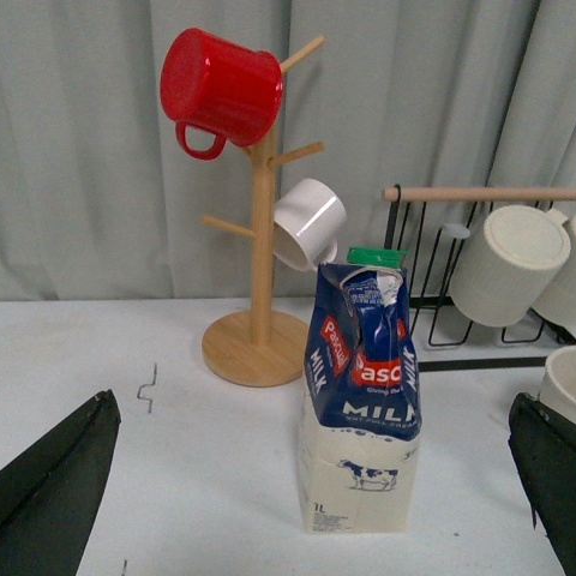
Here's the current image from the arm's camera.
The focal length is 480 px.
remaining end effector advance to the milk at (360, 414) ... 12.5 cm.
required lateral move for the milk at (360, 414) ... Right.
